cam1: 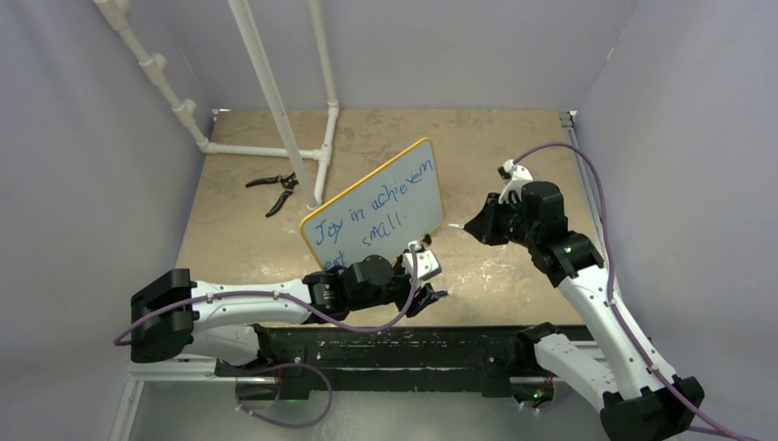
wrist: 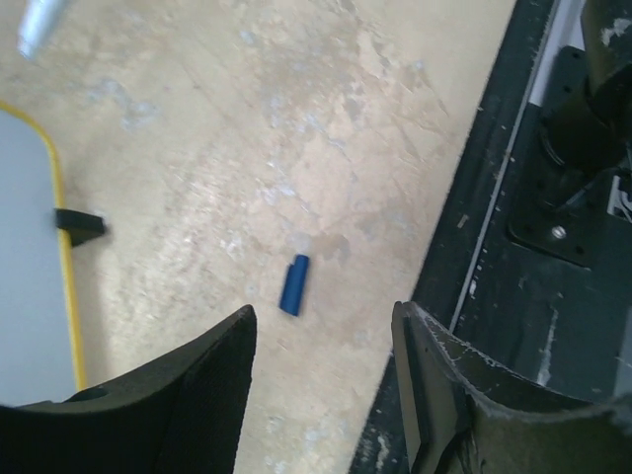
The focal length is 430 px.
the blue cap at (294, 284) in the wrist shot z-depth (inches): 11.4
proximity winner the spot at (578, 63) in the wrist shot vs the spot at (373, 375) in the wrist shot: spot at (373, 375) in the wrist shot
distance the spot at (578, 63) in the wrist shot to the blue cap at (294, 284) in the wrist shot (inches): 12.3
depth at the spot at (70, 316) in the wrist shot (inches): 10.5
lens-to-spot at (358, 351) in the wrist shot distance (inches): 11.1
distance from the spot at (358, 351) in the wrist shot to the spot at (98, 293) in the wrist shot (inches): 7.0
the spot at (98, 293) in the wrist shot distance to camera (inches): 11.6
